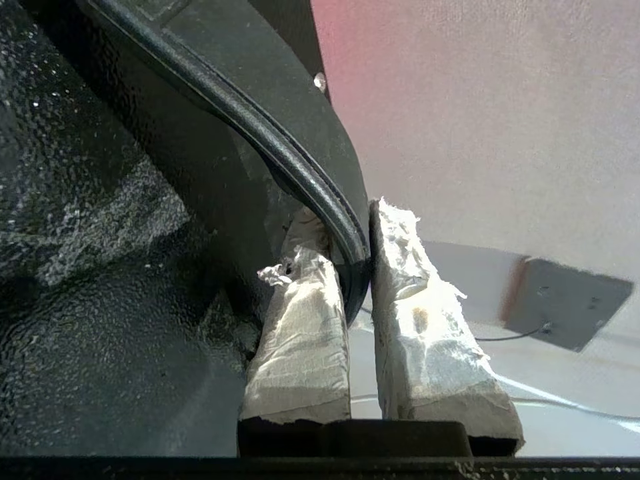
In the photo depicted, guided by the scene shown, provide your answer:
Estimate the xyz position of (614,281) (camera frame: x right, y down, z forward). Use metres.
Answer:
(0.283, 0.040, 0.409)

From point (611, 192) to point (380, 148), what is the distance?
0.186 m

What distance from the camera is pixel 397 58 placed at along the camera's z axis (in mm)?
306

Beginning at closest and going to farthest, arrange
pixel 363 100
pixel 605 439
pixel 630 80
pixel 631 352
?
1. pixel 630 80
2. pixel 363 100
3. pixel 631 352
4. pixel 605 439

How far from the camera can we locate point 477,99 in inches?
12.09

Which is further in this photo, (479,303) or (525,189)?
(479,303)

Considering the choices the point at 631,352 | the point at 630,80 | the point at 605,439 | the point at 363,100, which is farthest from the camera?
the point at 605,439

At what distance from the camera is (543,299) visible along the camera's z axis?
0.477m

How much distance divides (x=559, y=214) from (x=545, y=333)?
236mm

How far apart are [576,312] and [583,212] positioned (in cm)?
17.5

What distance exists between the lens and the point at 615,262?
38.7cm

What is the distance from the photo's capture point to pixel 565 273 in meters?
0.426

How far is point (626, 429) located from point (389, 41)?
706mm

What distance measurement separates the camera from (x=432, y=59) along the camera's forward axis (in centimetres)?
29.6

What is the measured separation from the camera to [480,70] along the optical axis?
0.288 meters

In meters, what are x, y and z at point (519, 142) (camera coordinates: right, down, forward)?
(0.150, -0.074, 0.323)

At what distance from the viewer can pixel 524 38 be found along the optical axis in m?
0.260

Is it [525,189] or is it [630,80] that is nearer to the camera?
[630,80]

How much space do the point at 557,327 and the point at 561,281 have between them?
112mm

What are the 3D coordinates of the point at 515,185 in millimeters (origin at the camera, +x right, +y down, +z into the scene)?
(164, -46, 359)

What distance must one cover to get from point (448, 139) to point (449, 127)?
13 millimetres

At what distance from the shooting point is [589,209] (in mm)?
349

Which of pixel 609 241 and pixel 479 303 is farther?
pixel 479 303
